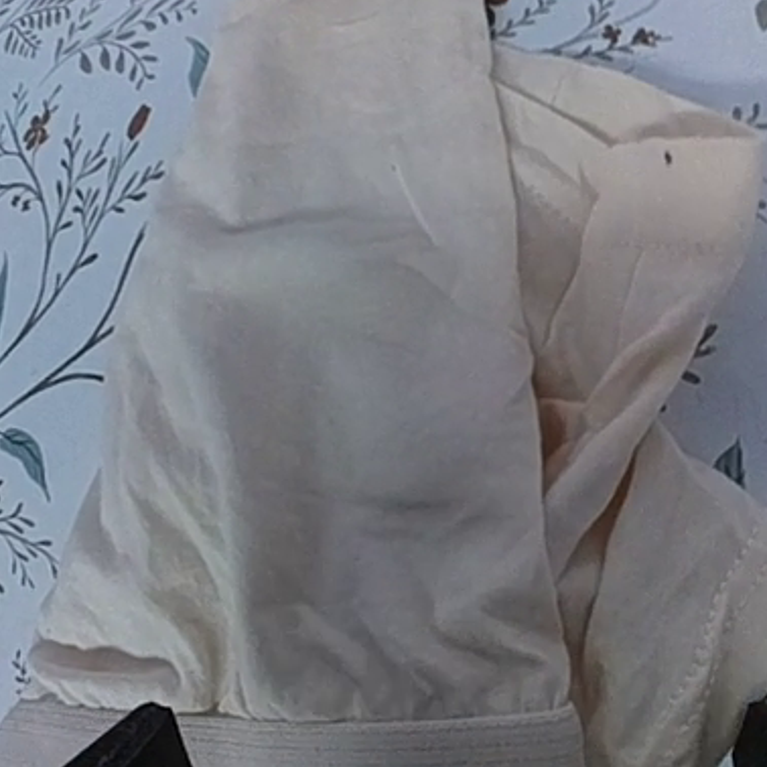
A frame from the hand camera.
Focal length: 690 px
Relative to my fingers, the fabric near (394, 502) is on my left.
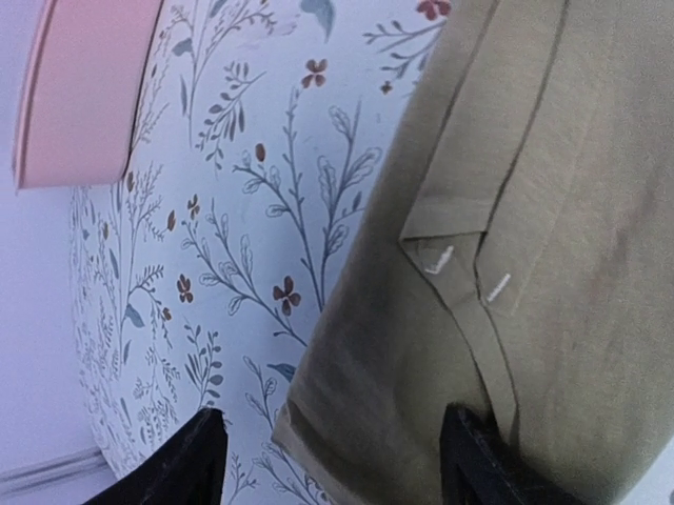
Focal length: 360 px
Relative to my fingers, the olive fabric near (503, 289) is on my right.
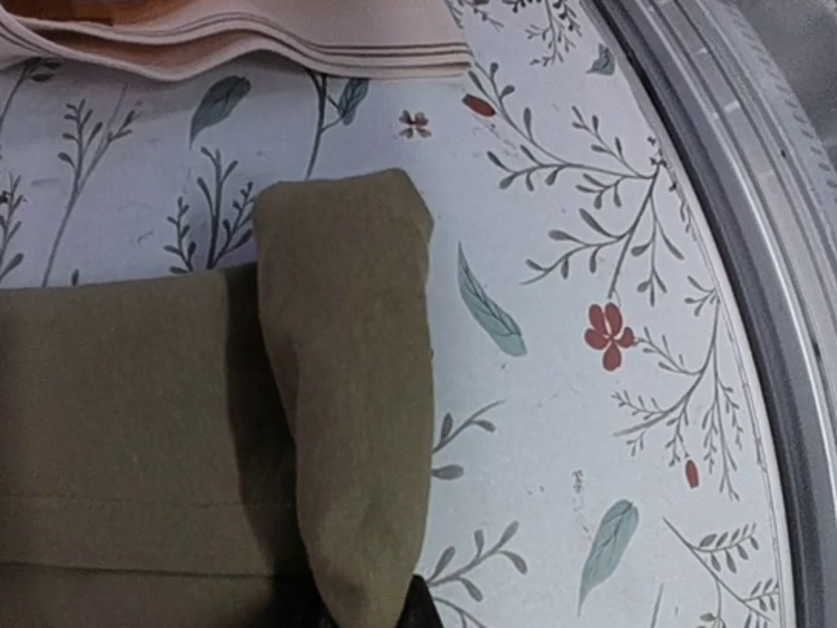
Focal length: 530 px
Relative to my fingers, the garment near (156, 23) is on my left.
